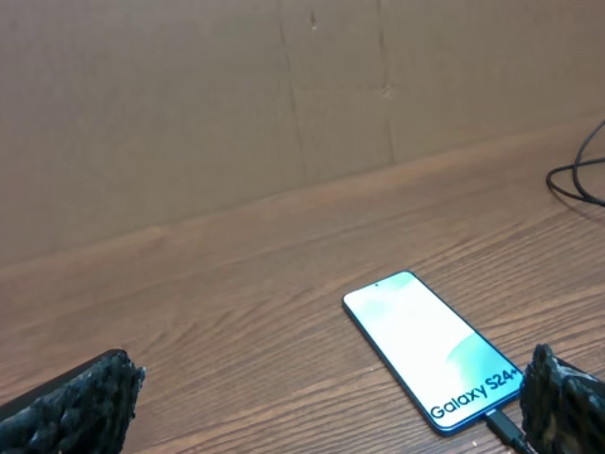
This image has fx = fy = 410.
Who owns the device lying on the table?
The photo can't show who owns it, so I can't tell.
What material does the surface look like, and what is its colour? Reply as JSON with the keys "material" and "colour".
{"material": "wood", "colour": "brown"}
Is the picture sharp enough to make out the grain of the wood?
Yes, the wood grain is clearly visible, especially in the lower part of the picture.
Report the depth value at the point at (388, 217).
51.2 centimetres
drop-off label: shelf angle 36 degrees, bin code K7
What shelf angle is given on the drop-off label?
The shelf angle given is 36 degrees.
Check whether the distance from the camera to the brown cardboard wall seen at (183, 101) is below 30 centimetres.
No
